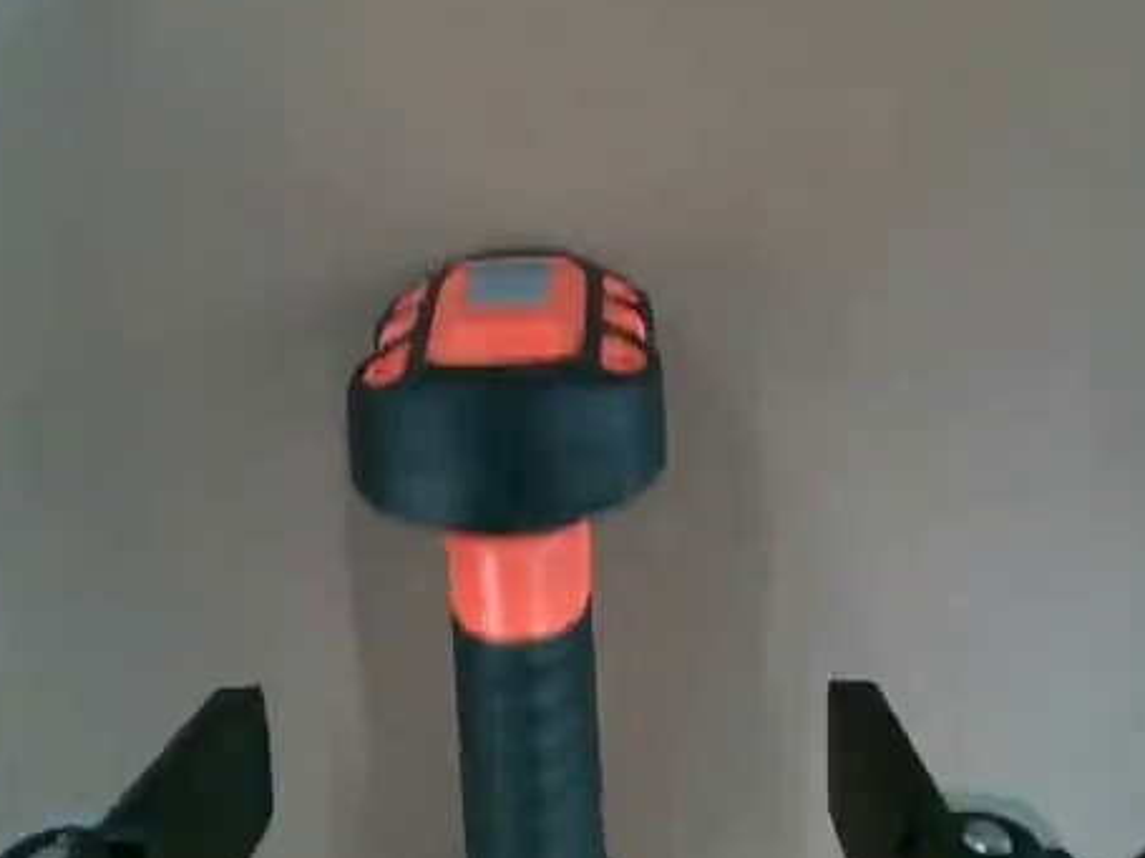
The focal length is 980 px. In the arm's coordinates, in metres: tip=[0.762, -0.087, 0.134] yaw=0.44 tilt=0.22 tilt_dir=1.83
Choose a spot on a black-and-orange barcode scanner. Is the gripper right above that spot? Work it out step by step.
Black-and-orange barcode scanner: at (509, 423)
Where the gripper would land: (561, 636)
Error right in the image: about -0.009 m
Error up in the image: about 0.044 m
Image right, in the arm's axes = (cos(yaw), sin(yaw)) = (cos(0.44), sin(0.44)) = (0.905, 0.426)
Image up, in the arm's axes = (-sin(yaw), cos(yaw)) = (-0.426, 0.905)
Move = error right * image right + error up * image up = -0.009 * (0.905, 0.426) + 0.044 * (-0.426, 0.905) = (-0.027, 0.036) m
New position = tip + move = (0.762, -0.087) + (-0.027, 0.036) = (0.735, -0.051) m
Distance to move = sqrt((-0.027)^2 + 0.036^2) = 0.045 m
Lined up (within 0.02 m)? 0.045 >= 0.02, so no
